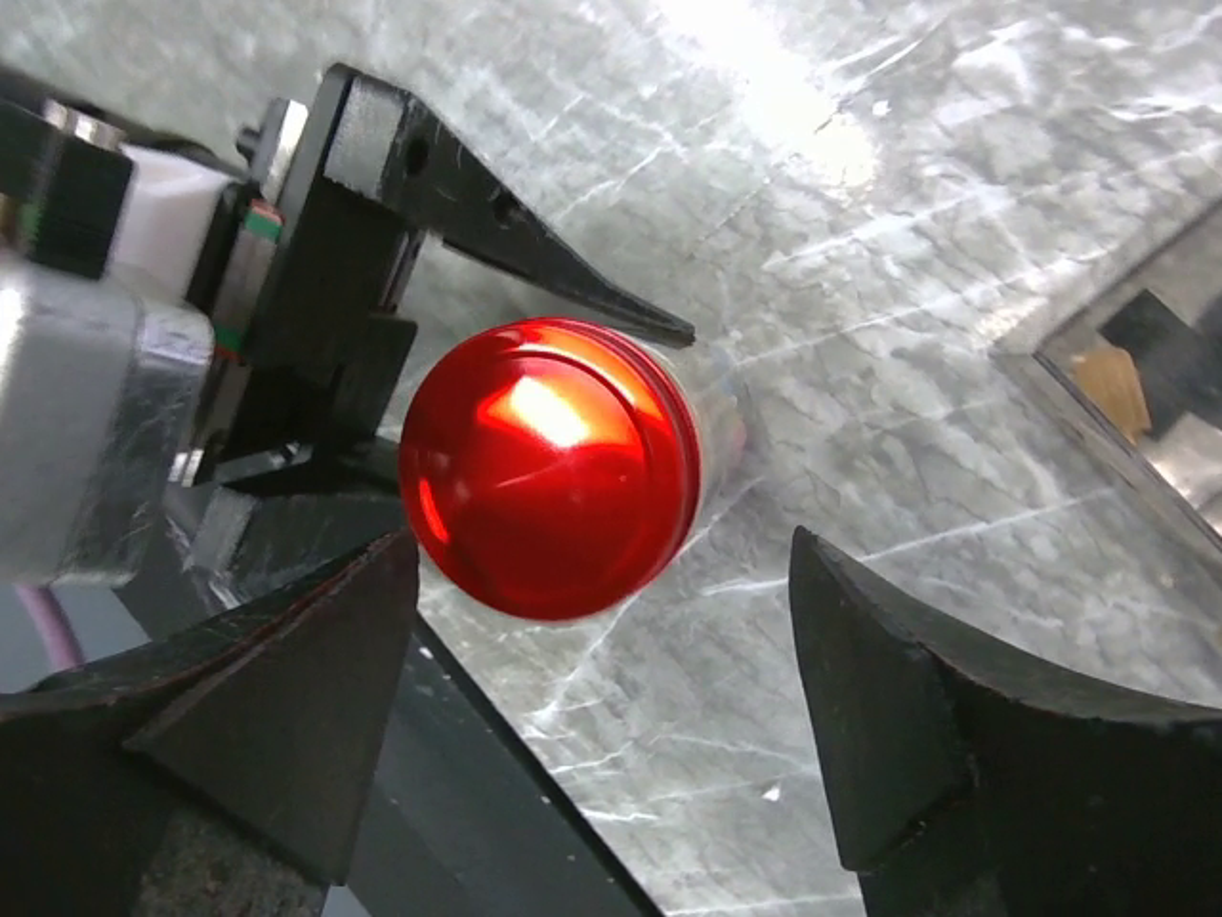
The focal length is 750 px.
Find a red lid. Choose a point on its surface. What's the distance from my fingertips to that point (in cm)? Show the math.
Where the fingertips would meet: pixel (598, 548), depth: about 14.9 cm
Red lid: pixel (548, 457), depth: about 14.9 cm
Forward = object depth - fingertip depth = 14.9 - 14.9 = 0.0 cm
Right of the fingertips: about -1.0 cm
Down from the fingertips: about -1.8 cm
Total distance = sqrt(forward^2 + right^2 + down^2) = sqrt(0.0^2 + (-1.0)^2 + (-1.8)^2) = 2.1 cm
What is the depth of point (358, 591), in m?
0.116
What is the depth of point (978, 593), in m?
0.253
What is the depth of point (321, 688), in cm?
10.3
